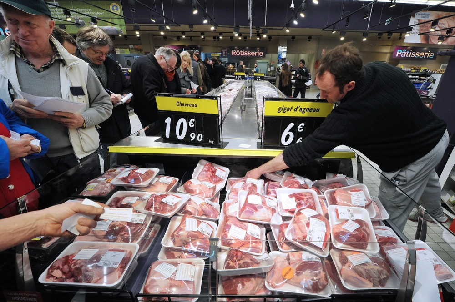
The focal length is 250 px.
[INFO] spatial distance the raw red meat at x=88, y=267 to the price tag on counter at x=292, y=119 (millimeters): 916
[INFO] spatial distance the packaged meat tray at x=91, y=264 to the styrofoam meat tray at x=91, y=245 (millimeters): 71
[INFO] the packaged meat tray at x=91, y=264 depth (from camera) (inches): 28.9
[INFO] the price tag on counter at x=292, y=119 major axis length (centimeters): 32.7
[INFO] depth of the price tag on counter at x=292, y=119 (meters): 1.073
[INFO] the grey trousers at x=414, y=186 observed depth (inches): 46.0
